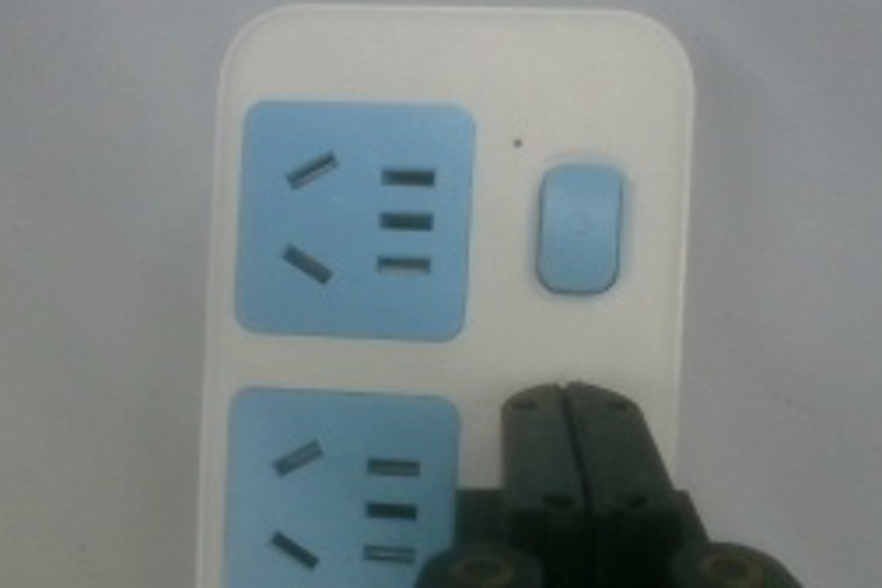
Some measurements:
The distance from the camera to the blue rocker switch at x=582, y=229 is 4 in.
